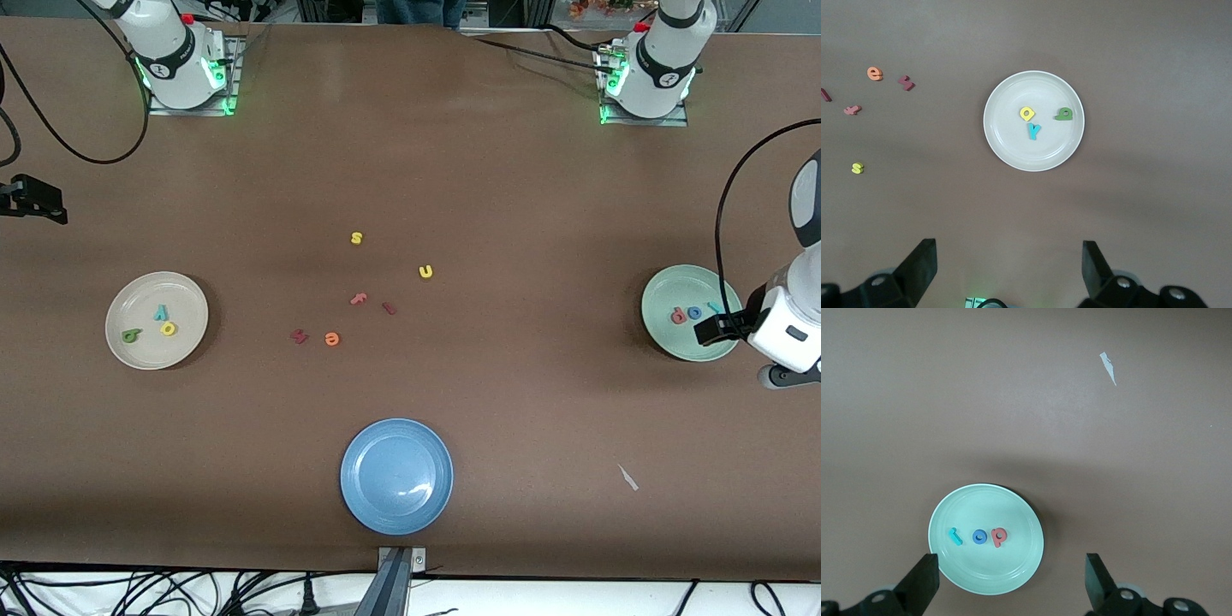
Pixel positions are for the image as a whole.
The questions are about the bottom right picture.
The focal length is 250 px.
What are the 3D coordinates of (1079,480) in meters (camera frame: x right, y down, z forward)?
(0.084, 0.026, 0.413)

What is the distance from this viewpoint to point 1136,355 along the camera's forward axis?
0.377m

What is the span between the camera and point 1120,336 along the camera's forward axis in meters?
0.376

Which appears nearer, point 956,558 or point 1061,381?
point 1061,381

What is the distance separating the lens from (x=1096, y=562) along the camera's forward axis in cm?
13.4

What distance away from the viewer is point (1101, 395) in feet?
1.282

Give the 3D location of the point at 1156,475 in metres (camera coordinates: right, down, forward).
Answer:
(0.206, 0.018, 0.399)

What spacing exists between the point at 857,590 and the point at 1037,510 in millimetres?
396

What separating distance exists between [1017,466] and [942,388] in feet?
0.593

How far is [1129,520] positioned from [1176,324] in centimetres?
31.0

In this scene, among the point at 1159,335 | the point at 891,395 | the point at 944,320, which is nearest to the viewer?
the point at 1159,335

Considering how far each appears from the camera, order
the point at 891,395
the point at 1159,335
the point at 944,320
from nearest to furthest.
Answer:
the point at 1159,335 → the point at 944,320 → the point at 891,395

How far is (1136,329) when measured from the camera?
0.372m

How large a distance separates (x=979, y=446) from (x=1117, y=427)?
227 mm

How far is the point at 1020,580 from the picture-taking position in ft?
1.392

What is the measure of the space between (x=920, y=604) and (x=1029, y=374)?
1.155 feet

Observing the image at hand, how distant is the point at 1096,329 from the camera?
37.8 centimetres

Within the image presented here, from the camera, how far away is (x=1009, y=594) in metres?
0.455

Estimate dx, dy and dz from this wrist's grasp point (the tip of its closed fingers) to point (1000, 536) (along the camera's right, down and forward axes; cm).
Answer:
(-3.9, 6.3, 27.0)

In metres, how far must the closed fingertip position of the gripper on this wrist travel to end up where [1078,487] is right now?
0.269

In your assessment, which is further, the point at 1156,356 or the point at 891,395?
the point at 891,395

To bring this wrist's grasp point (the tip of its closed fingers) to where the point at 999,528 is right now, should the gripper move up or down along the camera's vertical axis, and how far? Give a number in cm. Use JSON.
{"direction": "down", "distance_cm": 4.8}

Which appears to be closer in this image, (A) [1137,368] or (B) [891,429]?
(A) [1137,368]

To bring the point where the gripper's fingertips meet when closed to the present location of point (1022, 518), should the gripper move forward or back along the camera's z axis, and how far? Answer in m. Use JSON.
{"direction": "forward", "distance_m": 0.260}

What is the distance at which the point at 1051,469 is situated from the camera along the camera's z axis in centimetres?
41.5

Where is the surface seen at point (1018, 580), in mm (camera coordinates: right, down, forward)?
(-16, 199, 427)

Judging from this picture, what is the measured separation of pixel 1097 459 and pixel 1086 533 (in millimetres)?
127
